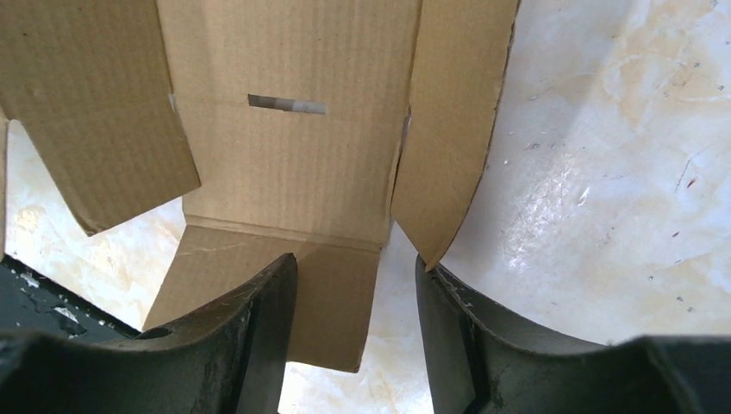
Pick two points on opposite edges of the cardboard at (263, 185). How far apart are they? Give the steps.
True size ≈ 13.1 cm
Edges: (58, 185), (476, 185)
Size in the image = 476 - 58 = 418 px
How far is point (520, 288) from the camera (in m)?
0.150
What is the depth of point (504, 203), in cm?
14.5
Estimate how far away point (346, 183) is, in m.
0.154
